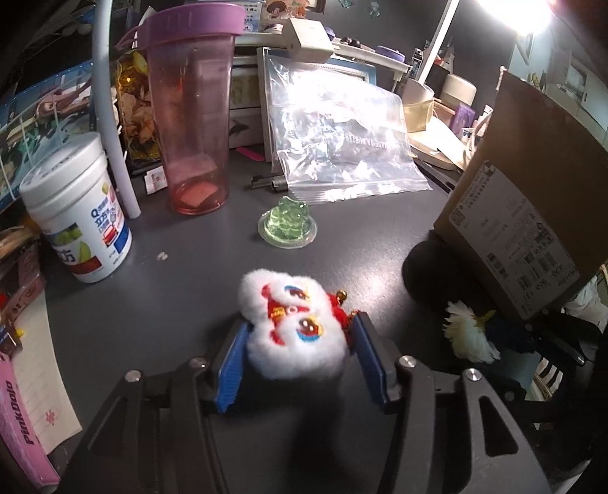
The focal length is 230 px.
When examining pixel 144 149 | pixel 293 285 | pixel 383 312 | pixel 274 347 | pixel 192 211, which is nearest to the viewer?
pixel 274 347

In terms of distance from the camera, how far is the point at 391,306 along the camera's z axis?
155 millimetres

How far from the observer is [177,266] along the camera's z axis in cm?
14.9

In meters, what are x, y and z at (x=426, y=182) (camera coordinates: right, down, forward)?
(0.177, -0.105, 0.288)

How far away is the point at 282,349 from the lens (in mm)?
94

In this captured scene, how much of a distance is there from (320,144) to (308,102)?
0.167 feet

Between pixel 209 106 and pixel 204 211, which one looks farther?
pixel 204 211

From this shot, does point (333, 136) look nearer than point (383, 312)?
No

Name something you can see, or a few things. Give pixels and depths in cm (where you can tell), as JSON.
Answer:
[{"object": "pink tumbler", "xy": [194, 114], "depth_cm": 12.2}, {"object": "white tub", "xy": [76, 213]}, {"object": "clear zip bag", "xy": [342, 141]}, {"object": "dark gray desk", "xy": [171, 296], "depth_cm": 13.4}, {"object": "white plush lion charm", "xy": [295, 329], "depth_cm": 10.0}]

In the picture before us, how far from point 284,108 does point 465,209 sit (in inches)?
7.82

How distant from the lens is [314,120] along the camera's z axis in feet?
0.704

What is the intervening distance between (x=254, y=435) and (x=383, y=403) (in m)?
0.071

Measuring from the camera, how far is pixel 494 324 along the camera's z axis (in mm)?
119

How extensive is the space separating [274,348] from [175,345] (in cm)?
6.7

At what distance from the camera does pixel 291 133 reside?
0.203 m

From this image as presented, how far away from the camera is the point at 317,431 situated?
96 millimetres

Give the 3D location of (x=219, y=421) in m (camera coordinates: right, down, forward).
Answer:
(-0.043, 0.085, 0.092)

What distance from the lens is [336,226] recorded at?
19.9cm
